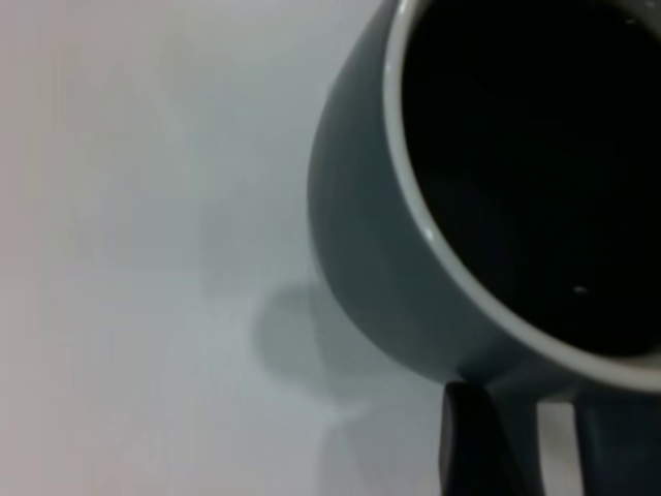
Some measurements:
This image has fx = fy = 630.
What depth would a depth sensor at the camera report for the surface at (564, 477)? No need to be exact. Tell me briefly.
The camera sees the surface at (564, 477) at a depth of 19 cm.
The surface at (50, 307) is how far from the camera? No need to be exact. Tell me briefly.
From the lens, the surface at (50, 307) is about 18 cm away.
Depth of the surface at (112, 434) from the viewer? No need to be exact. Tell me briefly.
The estimated depth of the surface at (112, 434) from the camera is 18 cm.
